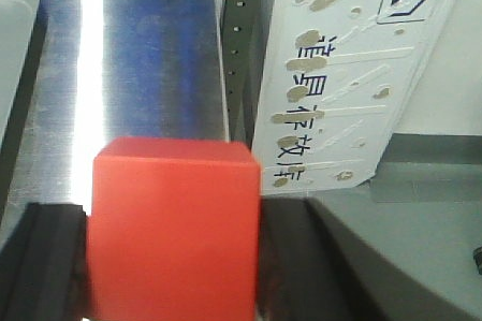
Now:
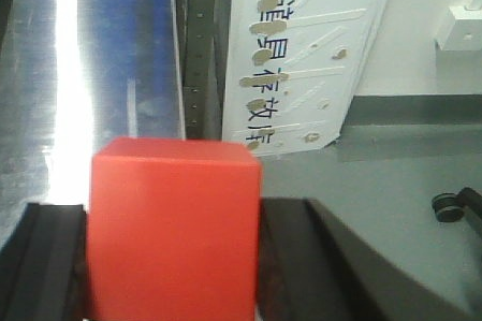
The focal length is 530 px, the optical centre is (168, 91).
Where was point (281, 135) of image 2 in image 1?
[312, 173]
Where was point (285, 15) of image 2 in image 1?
[325, 52]
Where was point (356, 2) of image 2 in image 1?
[405, 40]
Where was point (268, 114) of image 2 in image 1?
[300, 151]
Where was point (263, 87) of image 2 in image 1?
[296, 124]
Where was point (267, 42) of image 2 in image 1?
[304, 79]
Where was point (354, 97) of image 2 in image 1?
[393, 135]
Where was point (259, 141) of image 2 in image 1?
[288, 177]
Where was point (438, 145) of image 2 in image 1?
[481, 188]
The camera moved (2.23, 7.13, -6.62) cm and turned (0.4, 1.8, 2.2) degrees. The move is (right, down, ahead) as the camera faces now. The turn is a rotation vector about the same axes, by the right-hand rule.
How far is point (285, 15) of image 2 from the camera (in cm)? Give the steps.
Match in image 1: (325, 52)
Lens distortion: small
Without the rotation = (325, 52) rotated by (-0.4, -1.8, -2.2) degrees = (305, 50)
Parallax in y = 50 - 15 = 35 px
Pixels from centre = 50 - 91 = -41 px
Depth = (focal length * move down - pixels from centre * move ahead) / parallax = (530 * 7.13 - (-41) * (-6.62)) / 35 = (3778.9 - 271.42) / 35 = 3507.48 / 35 = 100.2 cm
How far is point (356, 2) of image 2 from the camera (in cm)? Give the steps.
Match in image 1: (405, 40)
Lens distortion: small
Without the rotation = (405, 40) rotated by (-0.4, -1.8, -2.2) degrees = (383, 36)
Parallax in y = 36 - 2 = 34 px
Pixels from centre = 36 - 91 = -55 px
Depth = (focal length * move down - pixels from centre * move ahead) / parallax = (530 * 7.13 - (-55) * (-6.62)) / 34 = (3778.9 - 364.1) / 34 = 3414.8 / 34 = 100.4 cm
